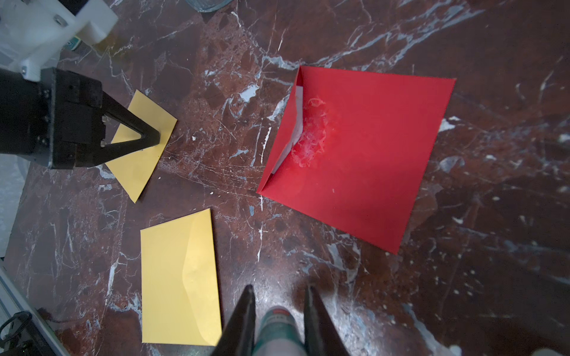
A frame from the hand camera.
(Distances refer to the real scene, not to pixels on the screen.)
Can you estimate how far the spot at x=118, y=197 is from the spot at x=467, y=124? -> about 36.7 cm
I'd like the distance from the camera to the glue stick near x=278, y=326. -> about 7.0 cm
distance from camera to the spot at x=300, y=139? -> about 16.3 cm
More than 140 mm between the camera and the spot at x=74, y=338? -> yes
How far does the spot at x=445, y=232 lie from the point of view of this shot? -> about 11.9 cm
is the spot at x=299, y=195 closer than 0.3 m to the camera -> yes
